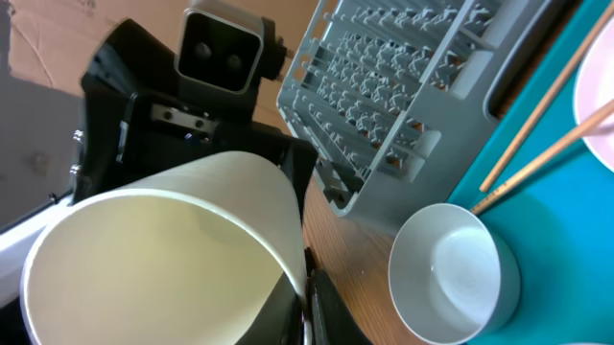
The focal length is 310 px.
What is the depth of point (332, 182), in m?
0.416
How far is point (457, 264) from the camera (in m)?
0.305
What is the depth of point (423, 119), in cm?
30.0
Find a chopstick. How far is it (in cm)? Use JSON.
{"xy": [549, 97], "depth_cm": 27.1}
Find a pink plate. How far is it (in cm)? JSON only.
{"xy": [593, 92], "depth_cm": 23.3}
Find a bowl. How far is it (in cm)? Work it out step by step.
Location: (453, 267)
Opposite edges: (391, 296), (508, 248)
Apparent span = √((508 - 391)² + (296 - 248)²) = 126 px
Physical span ≈ 11.5 cm
Distance from the camera = focal length · physical span / apparent span = 310 · 11.5 / 126 = 28.3 cm
